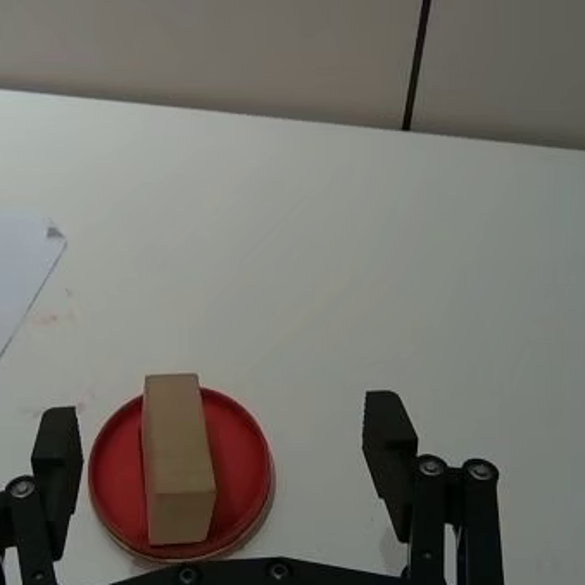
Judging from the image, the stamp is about 5.5 cm long.
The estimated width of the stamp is 2.3 cm.
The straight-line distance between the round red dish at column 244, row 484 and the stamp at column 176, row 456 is 4.2 cm.
